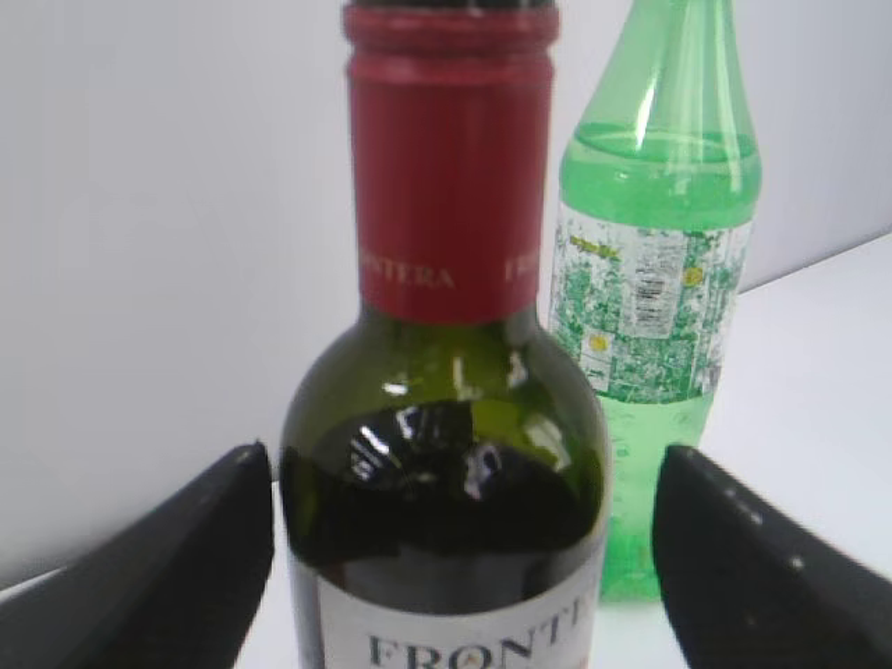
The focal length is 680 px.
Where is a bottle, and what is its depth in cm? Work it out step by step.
Pixel: (661, 167)
Edges: (552, 291), (731, 305)
Span in the image = sqrt((731 - 552)**2 + (305 - 291)**2) = 180 px
Actual span ~ 5.5 cm
Distance = focal length * actual span / span in the image = 680 * 5.5 / 180 = 20.8 cm
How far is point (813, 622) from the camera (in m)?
0.071
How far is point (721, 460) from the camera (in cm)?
31.3
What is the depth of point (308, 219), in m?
0.302
